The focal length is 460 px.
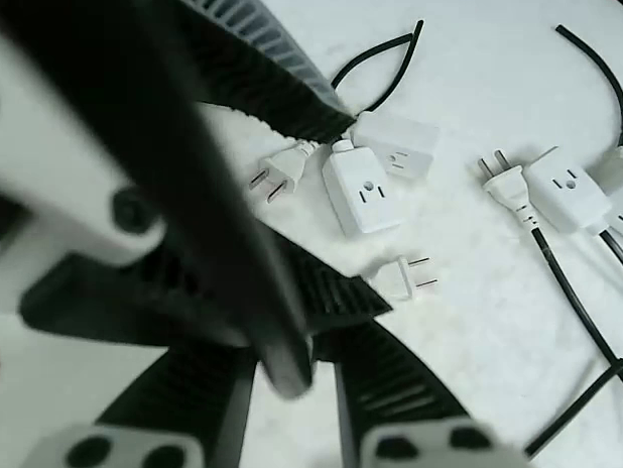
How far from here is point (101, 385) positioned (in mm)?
209

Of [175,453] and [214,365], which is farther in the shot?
[214,365]

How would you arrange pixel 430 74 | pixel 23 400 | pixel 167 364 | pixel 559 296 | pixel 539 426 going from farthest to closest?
1. pixel 430 74
2. pixel 559 296
3. pixel 539 426
4. pixel 23 400
5. pixel 167 364

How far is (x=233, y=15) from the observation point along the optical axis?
2.85 inches

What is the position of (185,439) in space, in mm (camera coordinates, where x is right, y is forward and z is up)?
(-20, 76, -33)

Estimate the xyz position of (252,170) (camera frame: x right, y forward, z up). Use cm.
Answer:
(-3.4, 26.6, 3.7)

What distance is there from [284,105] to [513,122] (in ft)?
0.896

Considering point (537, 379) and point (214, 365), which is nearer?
point (214, 365)

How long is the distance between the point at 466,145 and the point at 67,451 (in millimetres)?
281

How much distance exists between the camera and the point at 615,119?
330 millimetres

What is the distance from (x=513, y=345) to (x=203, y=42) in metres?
0.236

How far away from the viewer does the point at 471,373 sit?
0.792 ft

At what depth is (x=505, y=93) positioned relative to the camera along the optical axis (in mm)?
321

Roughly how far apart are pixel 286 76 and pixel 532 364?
232 mm

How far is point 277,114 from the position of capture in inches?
3.43

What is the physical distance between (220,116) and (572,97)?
25.0cm

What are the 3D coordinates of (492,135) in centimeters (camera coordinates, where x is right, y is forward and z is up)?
(12.0, 30.4, 6.5)

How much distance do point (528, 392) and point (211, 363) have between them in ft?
0.678

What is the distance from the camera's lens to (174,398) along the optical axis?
85 millimetres

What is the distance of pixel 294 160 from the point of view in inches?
10.45

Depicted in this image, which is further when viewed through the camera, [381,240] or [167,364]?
[381,240]

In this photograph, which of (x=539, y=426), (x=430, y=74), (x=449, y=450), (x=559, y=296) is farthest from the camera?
(x=430, y=74)

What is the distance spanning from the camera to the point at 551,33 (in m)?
0.353
